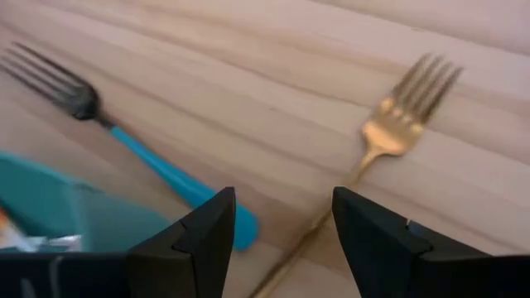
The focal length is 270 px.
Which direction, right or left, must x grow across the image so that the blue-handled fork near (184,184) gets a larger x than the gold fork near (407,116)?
Left

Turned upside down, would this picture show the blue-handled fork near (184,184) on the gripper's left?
No

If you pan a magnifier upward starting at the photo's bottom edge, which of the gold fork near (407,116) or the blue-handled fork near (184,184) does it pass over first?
The blue-handled fork

